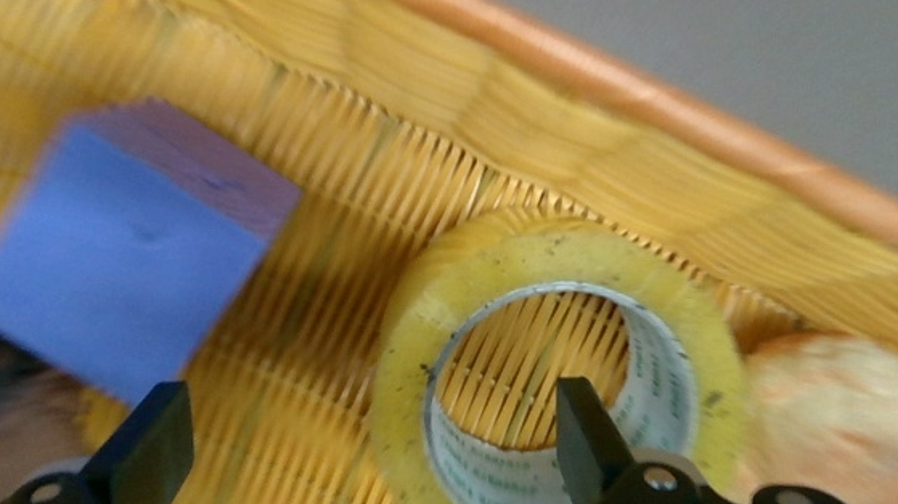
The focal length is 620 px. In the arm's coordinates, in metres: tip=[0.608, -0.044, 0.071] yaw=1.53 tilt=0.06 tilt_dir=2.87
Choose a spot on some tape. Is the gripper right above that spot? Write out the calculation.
Tape: at (413, 337)
Where the gripper would land: (378, 367)
Offset right in the picture ≈ 0.011 m
Offset up in the picture ≈ 0.009 m
Picture right, in the arm's axes = (cos(yaw), sin(yaw)) = (cos(1.53), sin(1.53)) = (0.041, 0.999)
Picture up, in the arm's axes = (-sin(yaw), cos(yaw)) = (-0.999, 0.041)
Move = offset right × picture right + offset up × picture up = 0.011 × (0.041, 0.999) + 0.009 × (-0.999, 0.041) = (-0.009, 0.011) m
Target = tip + move = (0.608, -0.044) + (-0.009, 0.011) = (0.599, -0.033) m
Distance to move = √((-0.009)² + 0.011²) = 0.014 m
Lined up (within 0.02 m)? 0.014 < 0.02, so yes
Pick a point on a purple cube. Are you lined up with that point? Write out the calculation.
Purple cube: at (124, 241)
Where the gripper would land: (378, 367)
Offset right in the picture ≈ -0.066 m
Offset up in the picture ≈ 0.040 m
Picture right, in the arm's axes = (cos(yaw), sin(yaw)) = (cos(1.53), sin(1.53)) = (0.041, 0.999)
Picture up, in the arm's axes = (-sin(yaw), cos(yaw)) = (-0.999, 0.041)
Move = offset right × picture right + offset up × picture up = -0.066 × (0.041, 0.999) + 0.040 × (-0.999, 0.041) = (-0.043, -0.064) m
Target = tip + move = (0.608, -0.044) + (-0.043, -0.064) = (0.565, -0.108) m
Distance to move = √((-0.043)² + (-0.064)²) = 0.077 m
Lined up (within 0.02 m)? 0.077 ≥ 0.02, so no
